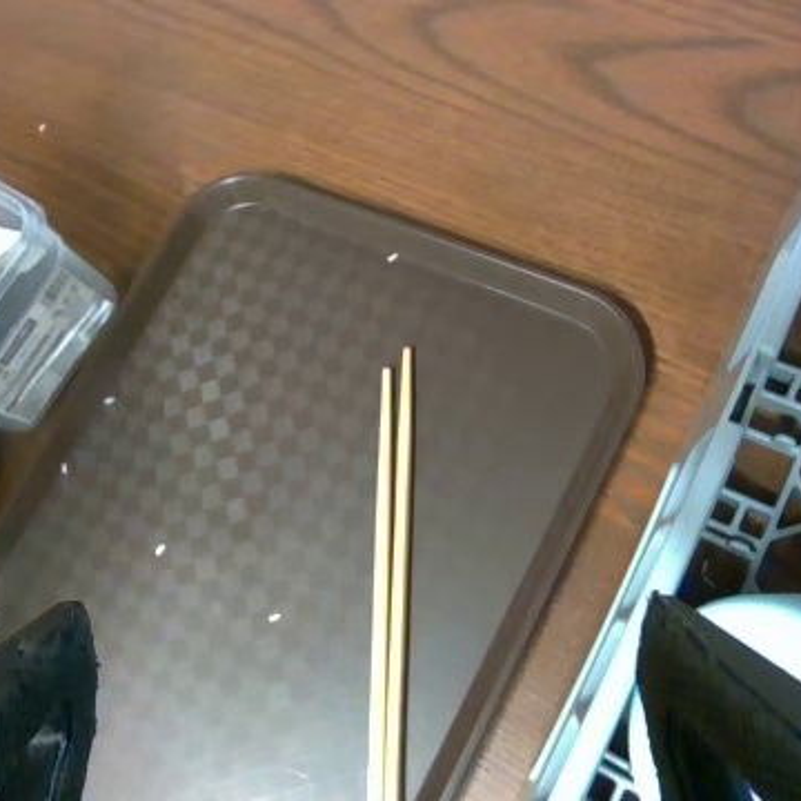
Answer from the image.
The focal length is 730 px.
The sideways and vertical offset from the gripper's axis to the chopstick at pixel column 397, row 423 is 0.4 inches right and 4.2 inches down.
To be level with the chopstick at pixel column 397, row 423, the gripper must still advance 11.0 inches.
